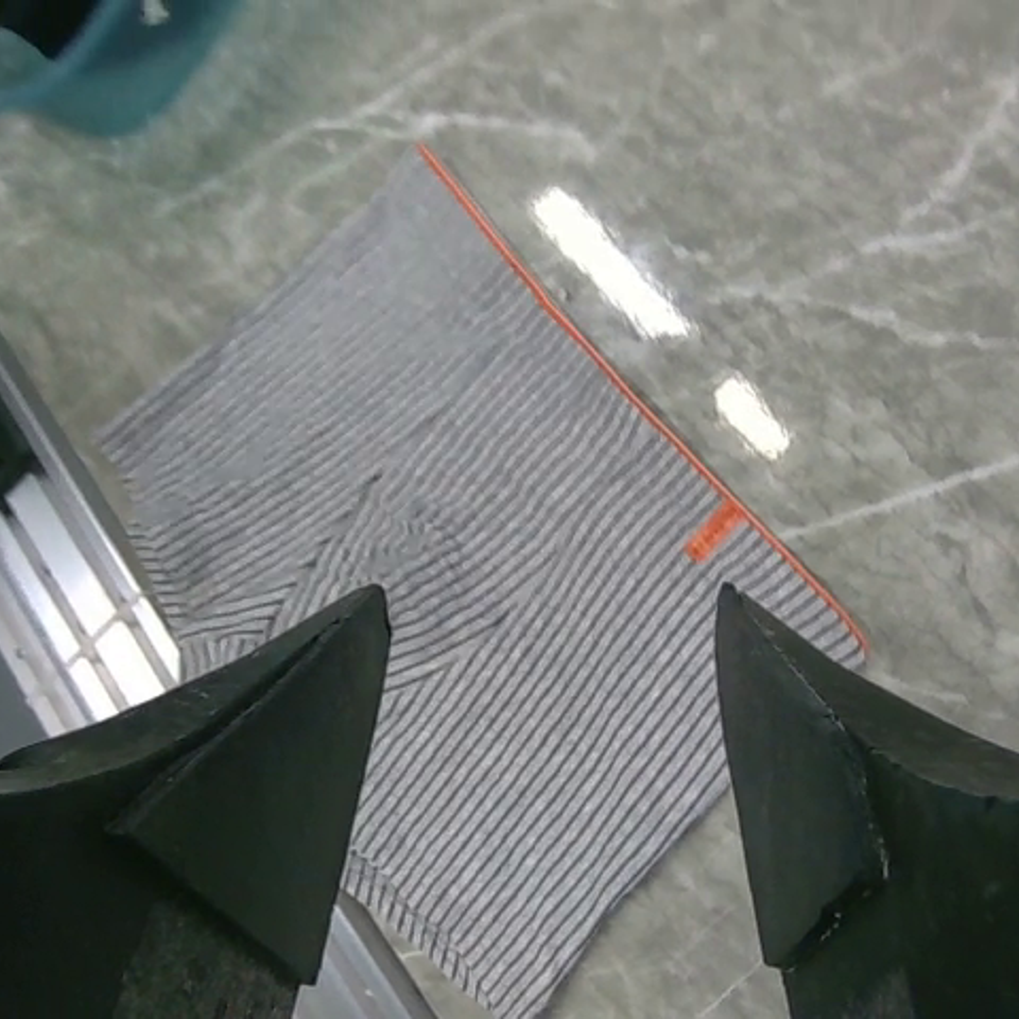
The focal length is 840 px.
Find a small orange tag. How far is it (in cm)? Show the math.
Pixel: (727, 519)
Opposite edges: (690, 557), (738, 506)
Apparent size = sqrt((738 - 690)^2 + (557 - 506)^2) = 70 px
Actual size: about 3.0 cm
Distance from the camera = focal length * actual size / apparent size = 840 * 3.0 / 70 = 36.0 cm
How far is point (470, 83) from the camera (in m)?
0.420
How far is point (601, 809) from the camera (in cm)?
36.0
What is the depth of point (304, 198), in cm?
43.7
